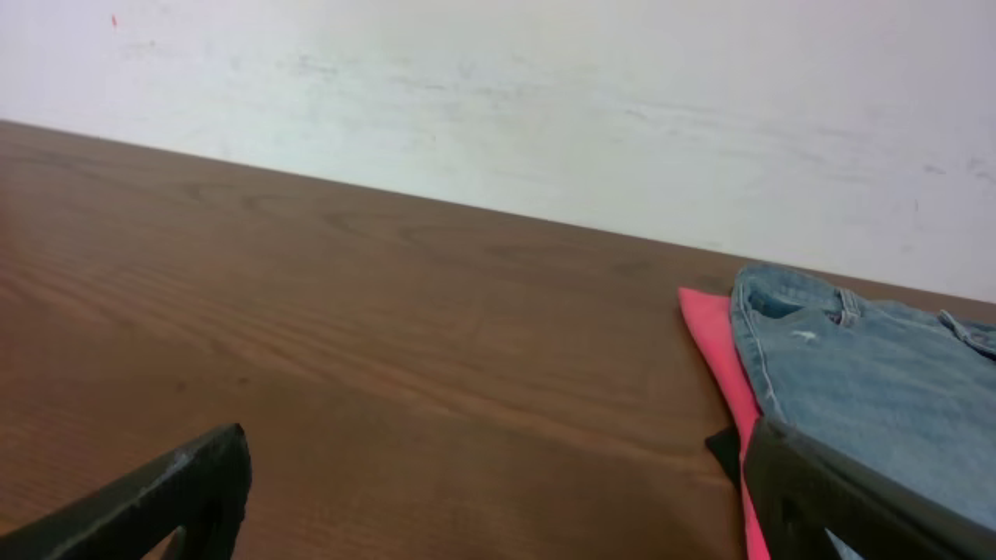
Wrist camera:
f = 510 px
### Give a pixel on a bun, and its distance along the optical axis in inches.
I can't tell, because I don't see any bun.

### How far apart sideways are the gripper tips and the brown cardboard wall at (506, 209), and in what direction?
No brown cardboard wall in view, so I can't say.

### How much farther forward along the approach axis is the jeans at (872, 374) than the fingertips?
9.0 inches more.

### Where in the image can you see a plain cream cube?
No plain cream cube in view, so I can't say.

